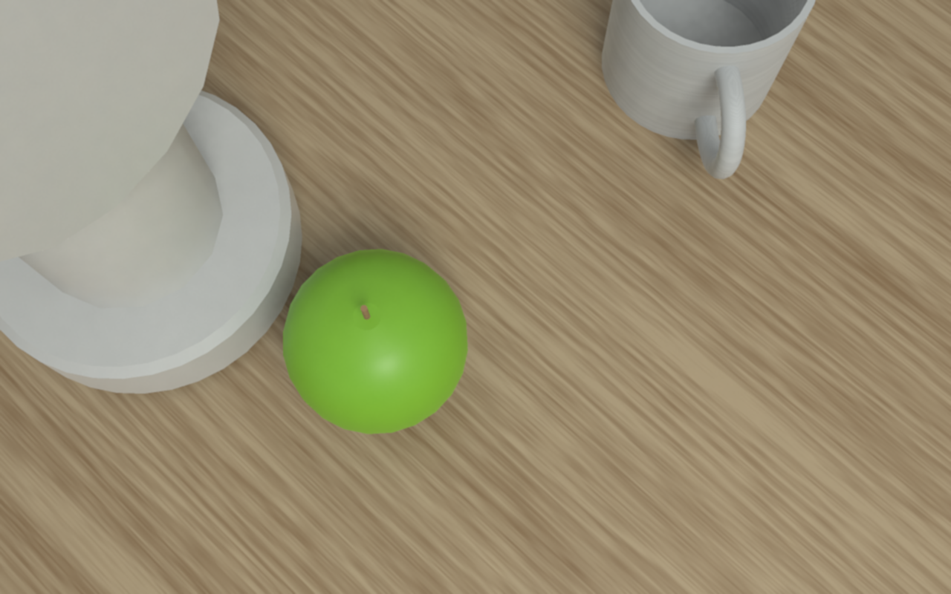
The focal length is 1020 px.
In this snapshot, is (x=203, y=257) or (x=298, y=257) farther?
(x=298, y=257)

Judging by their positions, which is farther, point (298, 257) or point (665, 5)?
point (665, 5)

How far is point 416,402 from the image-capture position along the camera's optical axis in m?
0.391

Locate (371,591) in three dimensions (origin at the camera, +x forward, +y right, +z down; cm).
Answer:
(41.7, -4.3, 12.0)

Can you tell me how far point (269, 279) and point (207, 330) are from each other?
3.3 cm

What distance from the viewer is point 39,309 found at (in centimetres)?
41.9

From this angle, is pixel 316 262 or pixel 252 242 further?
pixel 316 262

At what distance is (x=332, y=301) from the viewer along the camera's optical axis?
38.6 cm

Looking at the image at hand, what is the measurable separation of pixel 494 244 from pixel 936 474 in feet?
0.696

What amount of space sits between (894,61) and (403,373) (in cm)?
28.9

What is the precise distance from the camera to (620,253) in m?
0.462

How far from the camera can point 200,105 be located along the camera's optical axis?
0.448 meters

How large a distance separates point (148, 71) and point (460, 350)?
0.167 metres

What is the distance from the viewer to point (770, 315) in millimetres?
452

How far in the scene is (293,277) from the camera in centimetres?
45.2

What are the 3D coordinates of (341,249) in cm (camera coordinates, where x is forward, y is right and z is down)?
(46.4, -6.1, -2.1)

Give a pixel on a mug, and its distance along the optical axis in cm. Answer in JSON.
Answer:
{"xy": [695, 73], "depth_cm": 42.5}

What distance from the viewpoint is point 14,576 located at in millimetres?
421
